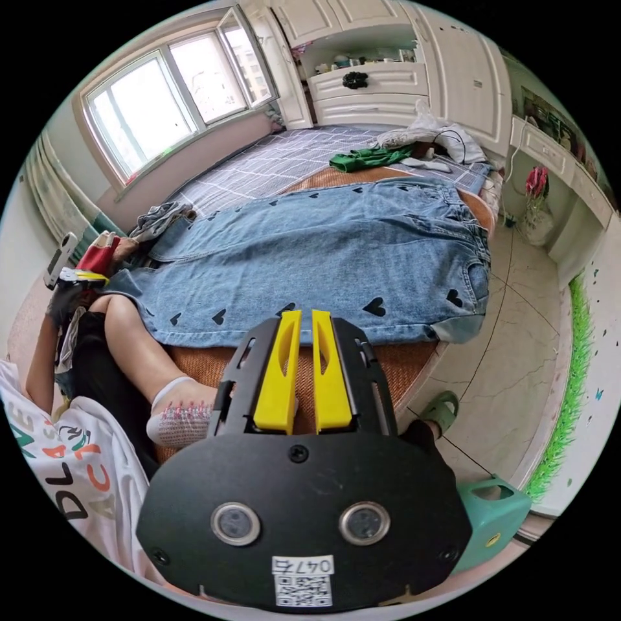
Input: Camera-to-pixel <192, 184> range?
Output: 127.7 centimeters
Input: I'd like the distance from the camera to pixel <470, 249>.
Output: 28.9 centimeters
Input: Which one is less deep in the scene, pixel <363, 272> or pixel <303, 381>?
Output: pixel <303, 381>
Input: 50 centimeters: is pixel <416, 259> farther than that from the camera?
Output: no
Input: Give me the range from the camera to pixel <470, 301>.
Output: 25.5 centimeters
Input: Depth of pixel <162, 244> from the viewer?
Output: 59.5 centimeters
